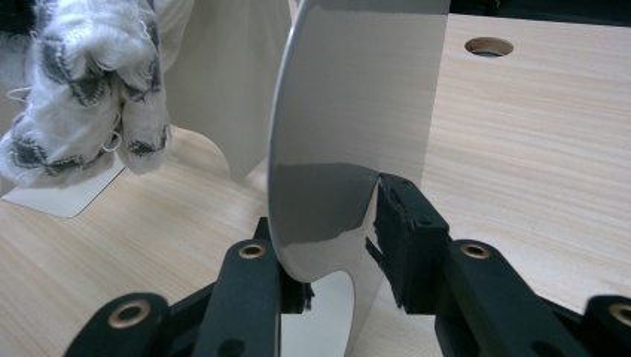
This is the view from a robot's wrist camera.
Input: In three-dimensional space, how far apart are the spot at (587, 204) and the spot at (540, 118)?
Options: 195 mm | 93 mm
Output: 93 mm
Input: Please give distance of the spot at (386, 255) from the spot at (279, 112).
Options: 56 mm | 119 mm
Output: 56 mm
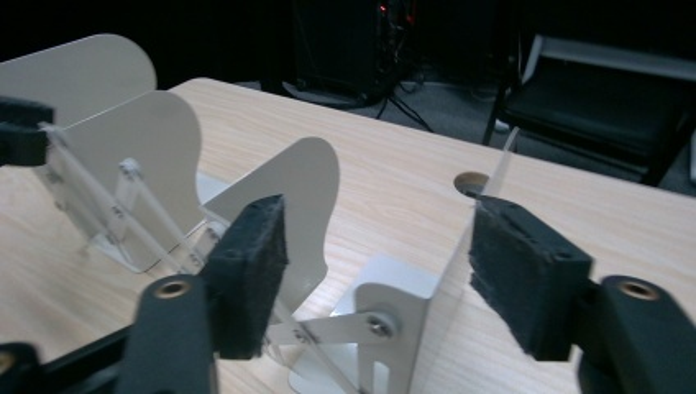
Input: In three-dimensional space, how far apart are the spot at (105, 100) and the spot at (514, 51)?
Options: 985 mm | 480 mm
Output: 985 mm
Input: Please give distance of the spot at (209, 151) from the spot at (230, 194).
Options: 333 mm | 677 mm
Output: 333 mm
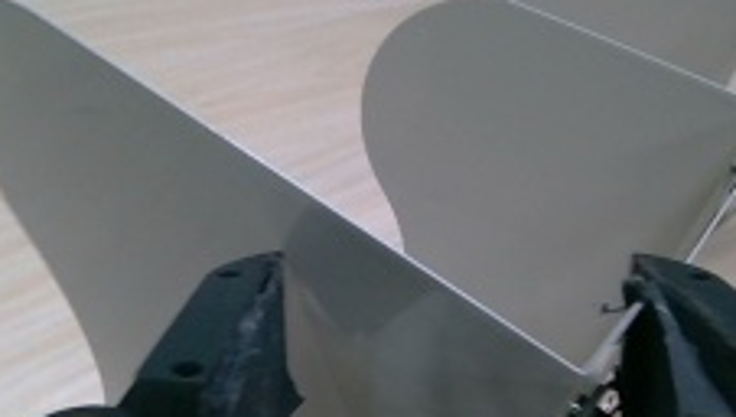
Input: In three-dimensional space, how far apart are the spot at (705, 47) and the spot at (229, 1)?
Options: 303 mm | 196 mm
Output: 303 mm
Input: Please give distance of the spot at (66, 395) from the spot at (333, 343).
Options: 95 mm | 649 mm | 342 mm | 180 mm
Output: 180 mm
